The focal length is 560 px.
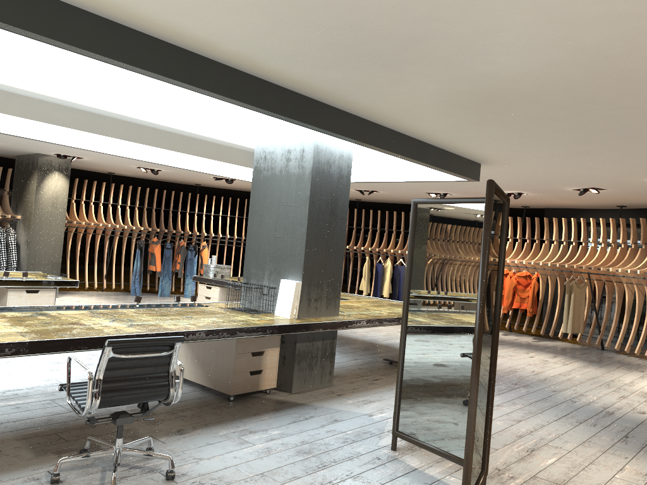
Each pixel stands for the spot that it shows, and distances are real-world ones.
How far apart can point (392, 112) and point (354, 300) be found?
3.51 m

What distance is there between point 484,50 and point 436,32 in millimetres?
407

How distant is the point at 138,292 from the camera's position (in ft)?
41.6

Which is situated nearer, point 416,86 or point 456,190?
point 416,86

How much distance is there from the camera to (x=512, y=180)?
348 inches

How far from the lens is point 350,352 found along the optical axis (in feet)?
26.3

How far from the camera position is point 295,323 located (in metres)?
5.16

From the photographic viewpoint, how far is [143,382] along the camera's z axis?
3.29 meters

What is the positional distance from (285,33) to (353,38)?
0.42m

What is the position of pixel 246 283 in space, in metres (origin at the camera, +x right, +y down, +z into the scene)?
(-0.81, 0.54, 5.89)

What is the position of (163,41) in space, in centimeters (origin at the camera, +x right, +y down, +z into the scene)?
(-109, -131, 383)

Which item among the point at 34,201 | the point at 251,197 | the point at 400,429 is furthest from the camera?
the point at 34,201

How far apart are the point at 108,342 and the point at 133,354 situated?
21cm

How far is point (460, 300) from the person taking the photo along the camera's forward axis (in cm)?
383

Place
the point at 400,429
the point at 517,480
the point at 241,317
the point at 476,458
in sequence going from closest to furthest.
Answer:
1. the point at 476,458
2. the point at 517,480
3. the point at 400,429
4. the point at 241,317

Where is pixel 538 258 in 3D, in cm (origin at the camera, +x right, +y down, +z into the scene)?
(445, 53, 1163)

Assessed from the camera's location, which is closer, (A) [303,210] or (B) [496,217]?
(B) [496,217]

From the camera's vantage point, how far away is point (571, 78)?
3.87 m

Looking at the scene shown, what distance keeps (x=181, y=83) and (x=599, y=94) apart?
3.06 meters

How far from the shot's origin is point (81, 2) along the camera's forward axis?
10.9 feet

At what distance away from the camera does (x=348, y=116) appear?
538cm

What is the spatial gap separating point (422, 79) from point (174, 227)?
2737cm

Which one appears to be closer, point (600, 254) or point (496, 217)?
point (496, 217)
